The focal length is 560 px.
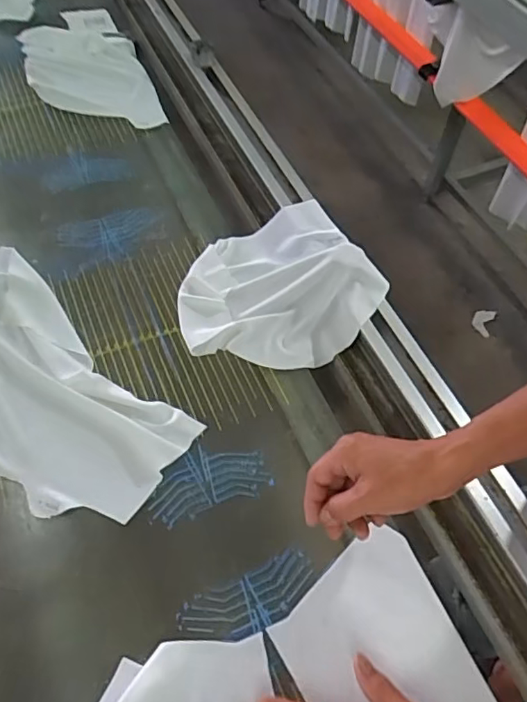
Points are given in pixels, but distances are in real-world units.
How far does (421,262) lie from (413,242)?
9.0cm

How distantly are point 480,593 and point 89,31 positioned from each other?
1.088m

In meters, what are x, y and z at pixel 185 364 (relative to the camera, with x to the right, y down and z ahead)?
(-0.089, 0.015, 0.638)

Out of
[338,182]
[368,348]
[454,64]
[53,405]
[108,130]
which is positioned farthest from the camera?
[338,182]

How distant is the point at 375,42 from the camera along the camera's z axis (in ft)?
5.461

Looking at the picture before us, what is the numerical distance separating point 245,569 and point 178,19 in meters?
0.941

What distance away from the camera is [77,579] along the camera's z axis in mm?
501

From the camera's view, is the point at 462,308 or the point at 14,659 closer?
the point at 14,659

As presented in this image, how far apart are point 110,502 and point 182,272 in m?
0.303

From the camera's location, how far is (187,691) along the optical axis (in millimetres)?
456

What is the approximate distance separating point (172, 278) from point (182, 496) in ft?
0.924

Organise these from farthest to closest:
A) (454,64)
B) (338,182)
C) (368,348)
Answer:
(338,182) > (454,64) > (368,348)

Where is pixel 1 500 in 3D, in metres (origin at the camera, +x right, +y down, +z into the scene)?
(-0.252, 0.144, 0.537)

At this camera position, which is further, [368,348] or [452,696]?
[368,348]

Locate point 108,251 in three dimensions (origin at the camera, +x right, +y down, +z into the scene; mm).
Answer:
(-202, -130, 728)

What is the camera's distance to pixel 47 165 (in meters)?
0.804

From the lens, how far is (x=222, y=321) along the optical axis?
26.16 inches

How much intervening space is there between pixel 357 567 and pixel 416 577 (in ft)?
0.177

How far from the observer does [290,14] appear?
2273 mm

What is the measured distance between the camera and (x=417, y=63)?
155.9 centimetres

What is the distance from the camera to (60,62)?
3.082 ft

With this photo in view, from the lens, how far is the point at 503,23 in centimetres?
119.0

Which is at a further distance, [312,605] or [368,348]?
[368,348]
